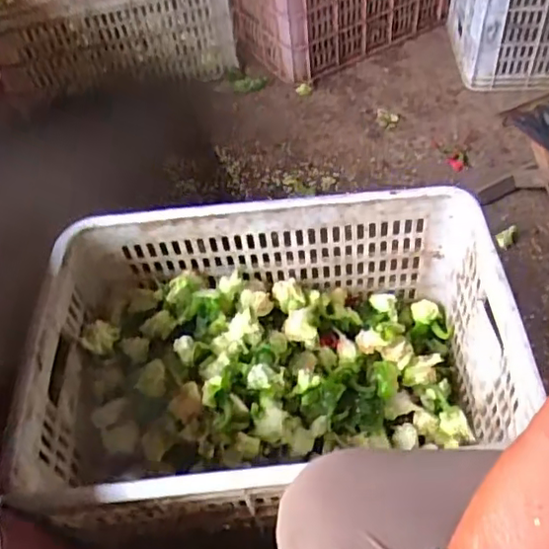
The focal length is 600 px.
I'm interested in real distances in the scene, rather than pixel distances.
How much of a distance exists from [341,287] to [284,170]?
0.397 m

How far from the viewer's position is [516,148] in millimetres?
1159

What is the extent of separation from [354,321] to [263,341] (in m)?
0.161

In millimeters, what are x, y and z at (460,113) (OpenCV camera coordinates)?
(396, -344, 1241)

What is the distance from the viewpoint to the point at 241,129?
1425mm

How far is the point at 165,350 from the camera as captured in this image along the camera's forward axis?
0.803 metres

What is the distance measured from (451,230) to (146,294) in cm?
41.6

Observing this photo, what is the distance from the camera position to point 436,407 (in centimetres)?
83.7

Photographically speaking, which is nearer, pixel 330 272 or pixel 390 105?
pixel 330 272

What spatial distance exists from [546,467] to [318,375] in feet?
1.379

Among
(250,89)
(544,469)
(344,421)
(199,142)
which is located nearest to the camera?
(544,469)

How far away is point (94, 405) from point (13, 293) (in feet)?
1.981

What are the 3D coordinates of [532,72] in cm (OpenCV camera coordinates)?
(56.2, -44.0, 125.1)

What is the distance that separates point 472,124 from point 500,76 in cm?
14.1

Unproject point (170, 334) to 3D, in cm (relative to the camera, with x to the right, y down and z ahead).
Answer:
(-13.2, 7.6, 79.9)

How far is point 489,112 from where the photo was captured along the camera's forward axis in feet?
4.164

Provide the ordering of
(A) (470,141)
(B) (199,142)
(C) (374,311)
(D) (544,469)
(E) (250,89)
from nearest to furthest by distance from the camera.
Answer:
(D) (544,469) → (C) (374,311) → (A) (470,141) → (E) (250,89) → (B) (199,142)

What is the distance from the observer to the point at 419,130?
1.225 metres

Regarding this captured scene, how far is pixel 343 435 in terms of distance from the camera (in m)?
0.800

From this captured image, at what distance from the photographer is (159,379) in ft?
2.463

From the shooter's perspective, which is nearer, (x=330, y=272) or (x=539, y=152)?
(x=330, y=272)

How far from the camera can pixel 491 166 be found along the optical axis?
1.153m

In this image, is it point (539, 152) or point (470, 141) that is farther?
point (470, 141)
